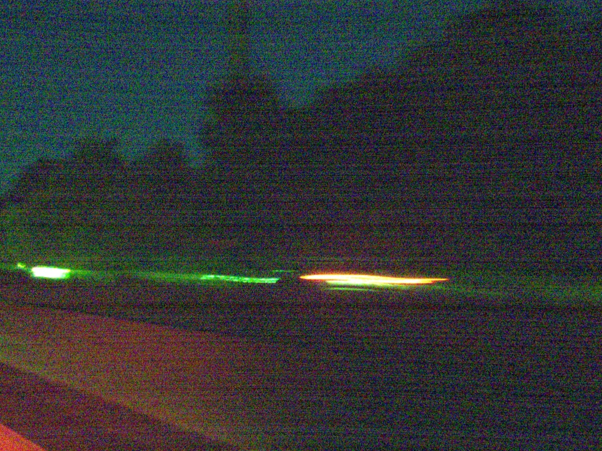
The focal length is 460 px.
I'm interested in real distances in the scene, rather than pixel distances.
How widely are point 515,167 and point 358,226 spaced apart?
29.1ft

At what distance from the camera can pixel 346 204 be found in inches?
1283

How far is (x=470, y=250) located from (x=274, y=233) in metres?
14.0

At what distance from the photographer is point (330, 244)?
2963 cm

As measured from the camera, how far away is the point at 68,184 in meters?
53.3

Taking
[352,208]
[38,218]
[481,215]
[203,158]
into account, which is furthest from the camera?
[38,218]

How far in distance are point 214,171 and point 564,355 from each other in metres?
39.3

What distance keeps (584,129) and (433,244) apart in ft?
27.4

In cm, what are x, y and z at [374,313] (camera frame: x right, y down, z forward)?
(51, 61, 340)

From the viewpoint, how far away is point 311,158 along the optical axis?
120 ft

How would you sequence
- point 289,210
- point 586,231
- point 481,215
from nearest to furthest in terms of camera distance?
point 586,231, point 481,215, point 289,210

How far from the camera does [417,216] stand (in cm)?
2712

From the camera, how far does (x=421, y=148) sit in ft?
96.3

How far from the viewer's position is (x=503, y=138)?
80.5 ft

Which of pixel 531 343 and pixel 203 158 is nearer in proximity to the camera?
pixel 531 343

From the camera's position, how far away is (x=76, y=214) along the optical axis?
4928 cm

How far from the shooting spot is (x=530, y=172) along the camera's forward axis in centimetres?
2289

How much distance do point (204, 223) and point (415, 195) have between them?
19.1 m

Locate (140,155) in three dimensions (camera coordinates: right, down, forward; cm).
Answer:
(-1689, -716, 4731)

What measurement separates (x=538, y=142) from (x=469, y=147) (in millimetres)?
4104

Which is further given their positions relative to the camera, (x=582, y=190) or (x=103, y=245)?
(x=103, y=245)

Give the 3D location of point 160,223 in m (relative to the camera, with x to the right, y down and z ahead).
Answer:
(-13.38, -0.18, 42.76)

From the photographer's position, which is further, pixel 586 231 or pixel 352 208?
pixel 352 208
